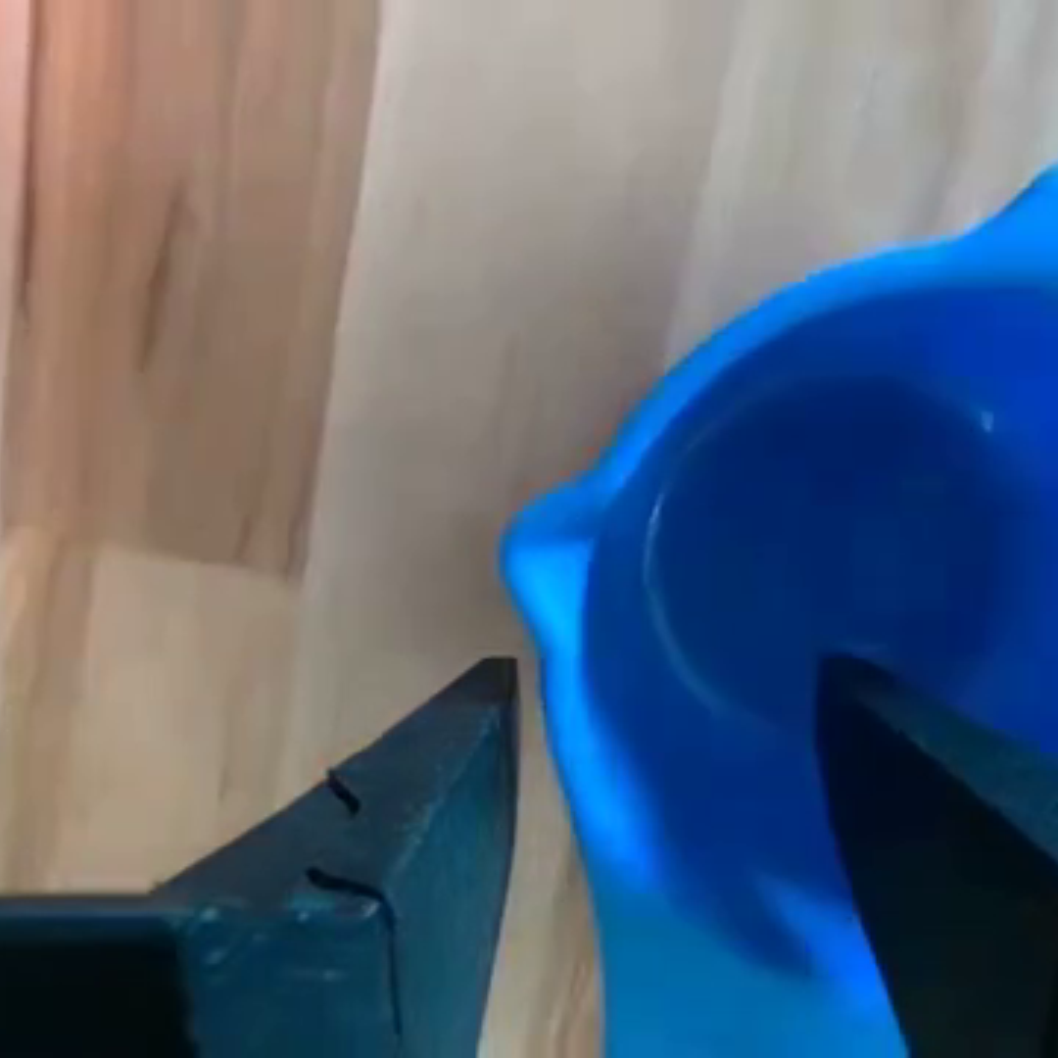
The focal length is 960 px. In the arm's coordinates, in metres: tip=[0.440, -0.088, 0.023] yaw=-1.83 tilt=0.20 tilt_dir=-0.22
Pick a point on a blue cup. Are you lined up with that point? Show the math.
Blue cup: pixel (1012, 559)
Going straight down, the gripper lands at: (666, 645)
Gap right in the image ≈ 0.045 m
Gap up in the image ≈ 0.012 m
Image right, in the arm's axes = (cos(yaw), sin(yaw)) = (cos(-1.83), sin(-1.83)) = (-0.256, -0.967)
Image up, in the arm's axes = (-sin(yaw), cos(yaw)) = (0.967, -0.256)
Move = gap right * image right + gap up * image up = 0.045 * (-0.256, -0.967) + 0.012 * (0.967, -0.256) = (0.000, -0.047) m
Target = tip + move = (0.440, -0.088) + (0.000, -0.047) = (0.440, -0.135) m
Distance to move = sqrt(0.000^2 + (-0.047)^2) = 0.047 m
Lined up (within 0.02 m)? 0.047 >= 0.02, so no
